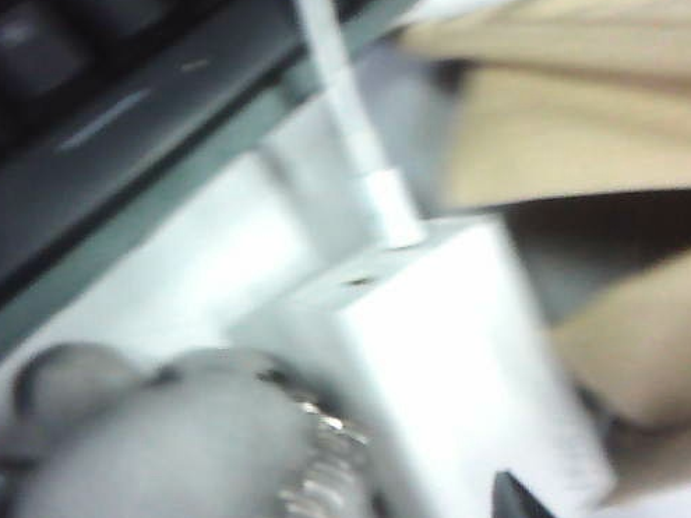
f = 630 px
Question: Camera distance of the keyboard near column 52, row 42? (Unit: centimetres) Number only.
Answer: 10.7

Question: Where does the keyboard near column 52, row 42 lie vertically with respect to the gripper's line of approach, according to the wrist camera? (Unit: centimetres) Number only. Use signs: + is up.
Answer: 5.4

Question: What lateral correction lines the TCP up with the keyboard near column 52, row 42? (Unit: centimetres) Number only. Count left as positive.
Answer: 3.4

